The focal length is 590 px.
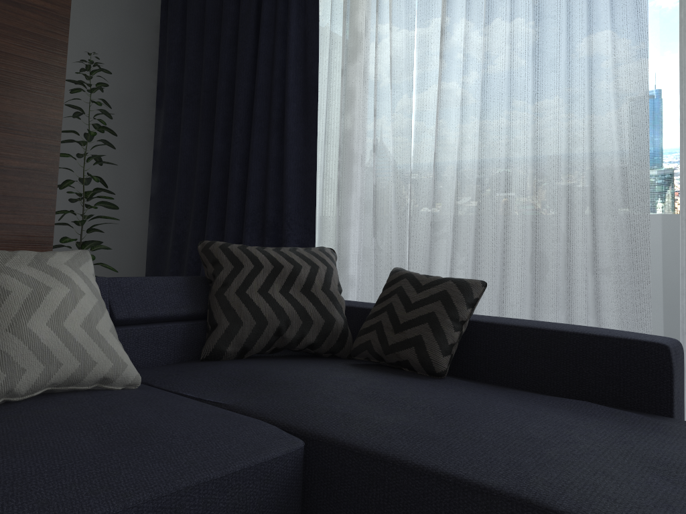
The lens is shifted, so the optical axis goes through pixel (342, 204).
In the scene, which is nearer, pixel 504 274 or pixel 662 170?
pixel 662 170

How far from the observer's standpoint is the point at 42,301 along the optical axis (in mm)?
1551

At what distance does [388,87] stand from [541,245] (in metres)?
1.20

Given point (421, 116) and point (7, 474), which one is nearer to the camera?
point (7, 474)

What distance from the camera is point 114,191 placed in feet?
13.6

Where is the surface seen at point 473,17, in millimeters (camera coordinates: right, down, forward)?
(642, -918, 2900)

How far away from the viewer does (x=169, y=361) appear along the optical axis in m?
2.08

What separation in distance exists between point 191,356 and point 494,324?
3.55 feet

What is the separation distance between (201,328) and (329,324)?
0.47 m

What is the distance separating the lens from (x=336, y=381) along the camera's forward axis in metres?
1.73

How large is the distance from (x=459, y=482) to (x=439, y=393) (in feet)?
1.71

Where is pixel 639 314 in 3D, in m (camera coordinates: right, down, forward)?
(1.16, 0.43, 2.32)

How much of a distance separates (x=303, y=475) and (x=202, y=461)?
30cm

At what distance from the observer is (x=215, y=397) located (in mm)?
1654

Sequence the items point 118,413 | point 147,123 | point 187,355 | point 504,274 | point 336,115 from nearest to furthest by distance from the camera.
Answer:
point 118,413
point 187,355
point 504,274
point 336,115
point 147,123

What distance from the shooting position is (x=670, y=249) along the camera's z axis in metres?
2.36

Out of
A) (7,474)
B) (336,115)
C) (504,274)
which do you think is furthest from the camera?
(336,115)

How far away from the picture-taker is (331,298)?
229 cm

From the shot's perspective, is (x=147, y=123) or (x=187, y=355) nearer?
(x=187, y=355)

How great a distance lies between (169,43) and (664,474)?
402 cm

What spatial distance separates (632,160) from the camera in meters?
2.38

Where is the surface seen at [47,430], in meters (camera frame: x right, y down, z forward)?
(-0.62, 0.48, 1.25)

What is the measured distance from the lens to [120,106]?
418 centimetres
